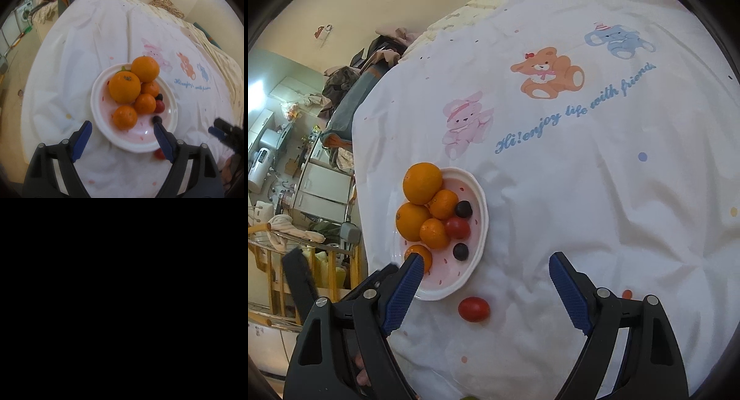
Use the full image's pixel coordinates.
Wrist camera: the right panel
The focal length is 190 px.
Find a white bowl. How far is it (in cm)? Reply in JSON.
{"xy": [483, 211], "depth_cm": 22.3}
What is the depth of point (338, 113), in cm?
40.9
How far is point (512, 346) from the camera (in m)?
0.161
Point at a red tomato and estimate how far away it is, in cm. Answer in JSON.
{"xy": [458, 228], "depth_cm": 23.5}
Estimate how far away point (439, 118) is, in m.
0.353
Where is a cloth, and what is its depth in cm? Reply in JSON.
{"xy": [586, 200], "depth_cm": 16.8}
